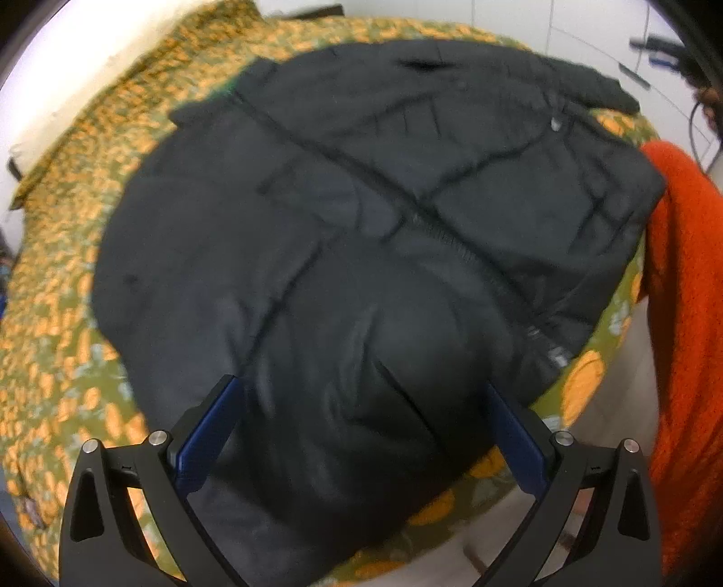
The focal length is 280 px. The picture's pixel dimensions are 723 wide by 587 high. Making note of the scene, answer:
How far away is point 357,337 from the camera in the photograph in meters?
0.13

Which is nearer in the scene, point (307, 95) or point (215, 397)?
point (215, 397)

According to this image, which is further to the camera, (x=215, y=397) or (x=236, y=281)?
(x=236, y=281)

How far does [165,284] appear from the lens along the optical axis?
0.623 ft

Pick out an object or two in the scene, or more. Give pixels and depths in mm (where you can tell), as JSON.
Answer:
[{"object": "bed", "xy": [59, 253]}, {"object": "orange garment", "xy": [683, 316]}, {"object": "black puffer jacket", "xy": [362, 217], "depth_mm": 157}]

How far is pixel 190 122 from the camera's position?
0.28 meters

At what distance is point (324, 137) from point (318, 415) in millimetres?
219

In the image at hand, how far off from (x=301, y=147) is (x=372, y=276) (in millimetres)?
151

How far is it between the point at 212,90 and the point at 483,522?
0.75 metres

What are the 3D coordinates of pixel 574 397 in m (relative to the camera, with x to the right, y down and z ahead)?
(0.129, 0.059, 0.123)

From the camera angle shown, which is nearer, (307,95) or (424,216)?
(424,216)

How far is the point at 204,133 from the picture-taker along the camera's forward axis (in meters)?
0.26

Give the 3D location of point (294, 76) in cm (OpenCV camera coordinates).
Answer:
(-8.9, -30.3, 28.0)

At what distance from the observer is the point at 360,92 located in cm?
22.2

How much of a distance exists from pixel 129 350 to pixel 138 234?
0.354 feet

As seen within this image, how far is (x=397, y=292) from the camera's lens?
13.6 cm

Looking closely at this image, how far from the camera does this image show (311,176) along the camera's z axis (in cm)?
18.9

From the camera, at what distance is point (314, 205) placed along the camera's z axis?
0.17 meters
